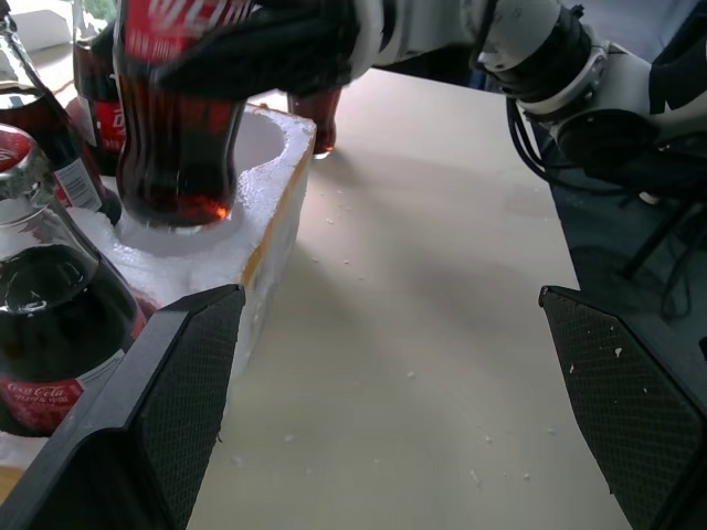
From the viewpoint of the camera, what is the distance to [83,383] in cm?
14.0

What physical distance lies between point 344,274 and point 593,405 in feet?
0.846

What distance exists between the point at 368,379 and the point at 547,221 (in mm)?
262

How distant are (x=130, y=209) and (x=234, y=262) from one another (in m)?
0.059

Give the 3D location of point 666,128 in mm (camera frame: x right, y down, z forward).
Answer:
(219, -97, 300)

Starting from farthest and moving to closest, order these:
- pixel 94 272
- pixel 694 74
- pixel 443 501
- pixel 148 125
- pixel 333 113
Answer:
pixel 333 113 → pixel 694 74 → pixel 443 501 → pixel 148 125 → pixel 94 272

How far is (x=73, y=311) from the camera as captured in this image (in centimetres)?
13.0

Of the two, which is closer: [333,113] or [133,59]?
[133,59]

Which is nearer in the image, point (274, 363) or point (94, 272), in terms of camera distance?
point (94, 272)

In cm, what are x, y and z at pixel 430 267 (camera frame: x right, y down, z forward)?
(6.2, 0.1, 35.3)

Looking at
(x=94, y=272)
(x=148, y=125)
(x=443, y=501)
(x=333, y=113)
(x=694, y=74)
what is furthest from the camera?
(x=333, y=113)

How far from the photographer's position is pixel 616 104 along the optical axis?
0.297m

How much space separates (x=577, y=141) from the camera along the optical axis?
32.3cm

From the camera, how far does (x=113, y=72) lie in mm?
243

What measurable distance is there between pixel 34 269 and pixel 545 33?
0.297 meters

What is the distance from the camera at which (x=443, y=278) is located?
1.134ft

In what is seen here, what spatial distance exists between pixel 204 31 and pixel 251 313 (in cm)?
13.5

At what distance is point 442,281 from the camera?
344 millimetres

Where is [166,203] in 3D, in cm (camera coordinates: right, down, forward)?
(-8.7, -2.9, 20.1)

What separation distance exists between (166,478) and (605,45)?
35.9cm

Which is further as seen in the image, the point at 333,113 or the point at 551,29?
the point at 333,113

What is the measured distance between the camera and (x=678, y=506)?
61mm

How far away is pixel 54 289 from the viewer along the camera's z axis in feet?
0.406
